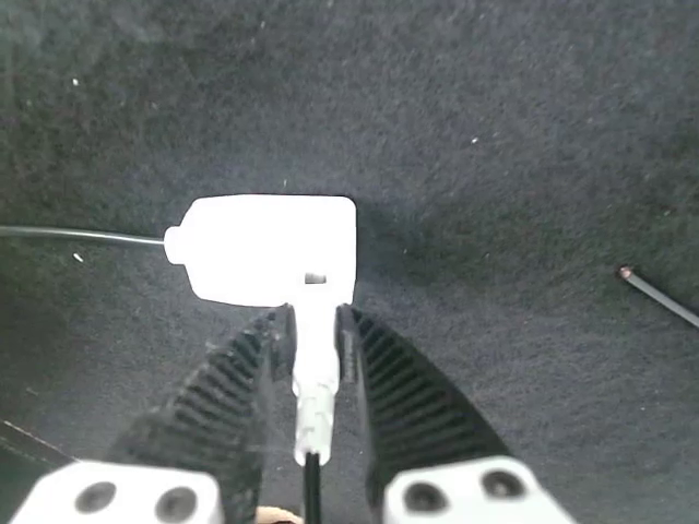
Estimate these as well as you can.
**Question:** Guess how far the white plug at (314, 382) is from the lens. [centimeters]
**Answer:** roughly 11.8 cm

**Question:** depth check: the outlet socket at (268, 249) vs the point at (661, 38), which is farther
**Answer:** the outlet socket at (268, 249)

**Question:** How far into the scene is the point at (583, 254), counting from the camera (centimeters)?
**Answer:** roughly 14.6 cm

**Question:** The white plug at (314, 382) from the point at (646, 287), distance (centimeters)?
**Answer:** roughly 10.4 cm

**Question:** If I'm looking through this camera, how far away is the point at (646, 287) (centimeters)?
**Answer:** roughly 14.9 cm

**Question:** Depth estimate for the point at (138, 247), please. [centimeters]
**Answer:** roughly 16.2 cm

